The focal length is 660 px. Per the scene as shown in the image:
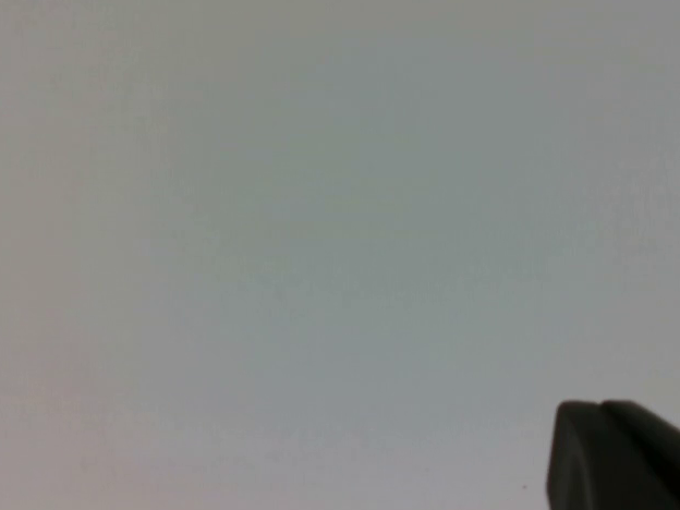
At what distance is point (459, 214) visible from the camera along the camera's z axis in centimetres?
33.5

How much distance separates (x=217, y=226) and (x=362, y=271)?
0.079 m

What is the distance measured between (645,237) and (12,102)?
325mm

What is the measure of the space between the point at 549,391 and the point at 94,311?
0.806ft

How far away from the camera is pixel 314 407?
35.7cm

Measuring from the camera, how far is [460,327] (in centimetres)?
34.5

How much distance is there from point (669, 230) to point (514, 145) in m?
0.088

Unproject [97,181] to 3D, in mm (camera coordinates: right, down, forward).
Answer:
(-125, -38, 341)

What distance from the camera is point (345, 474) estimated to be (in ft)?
1.186

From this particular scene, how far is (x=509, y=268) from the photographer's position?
33.8cm

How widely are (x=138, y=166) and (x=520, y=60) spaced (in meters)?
0.197

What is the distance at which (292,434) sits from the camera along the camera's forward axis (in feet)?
1.181

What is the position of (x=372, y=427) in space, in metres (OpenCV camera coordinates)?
(0.017, 0.094, 0.357)

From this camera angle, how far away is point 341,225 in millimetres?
339

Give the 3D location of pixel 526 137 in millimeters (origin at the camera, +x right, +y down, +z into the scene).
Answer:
(92, -58, 328)

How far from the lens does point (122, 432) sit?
1.198 feet

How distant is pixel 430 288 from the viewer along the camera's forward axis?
342 mm

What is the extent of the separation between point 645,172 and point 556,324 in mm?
86
